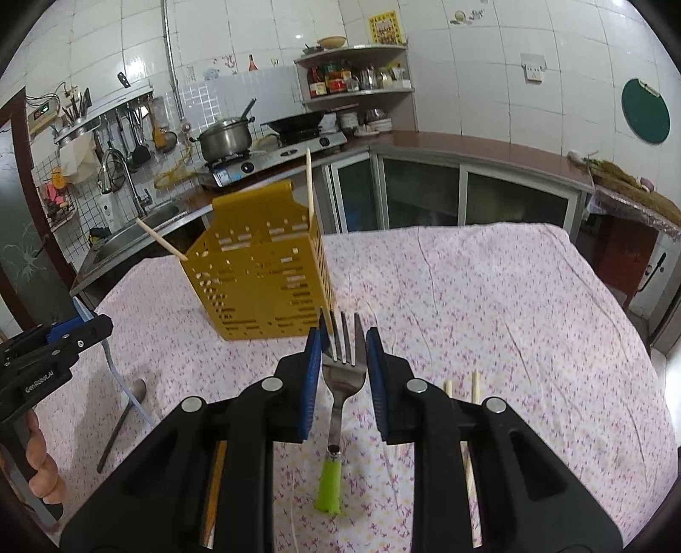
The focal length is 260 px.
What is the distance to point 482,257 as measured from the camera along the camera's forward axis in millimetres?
371

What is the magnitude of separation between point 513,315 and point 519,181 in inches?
31.73

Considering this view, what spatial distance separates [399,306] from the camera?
0.325 m

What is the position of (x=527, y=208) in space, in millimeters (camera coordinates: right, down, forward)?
(759, -254, 846)

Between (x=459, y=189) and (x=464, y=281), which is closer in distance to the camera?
(x=464, y=281)

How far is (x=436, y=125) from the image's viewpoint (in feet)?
4.779

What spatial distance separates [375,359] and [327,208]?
1.249 meters

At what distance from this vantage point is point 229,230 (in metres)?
0.314

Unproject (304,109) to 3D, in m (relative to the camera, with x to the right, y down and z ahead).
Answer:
(-0.244, -1.112, 1.554)

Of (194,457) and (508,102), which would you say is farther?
(508,102)

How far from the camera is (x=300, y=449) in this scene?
196mm

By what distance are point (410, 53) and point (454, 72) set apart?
0.336m

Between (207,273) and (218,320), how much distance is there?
73 millimetres

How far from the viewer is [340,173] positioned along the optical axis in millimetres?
1236

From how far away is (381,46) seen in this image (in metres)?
1.172

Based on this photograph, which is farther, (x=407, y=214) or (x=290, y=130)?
(x=407, y=214)

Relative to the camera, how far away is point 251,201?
294mm

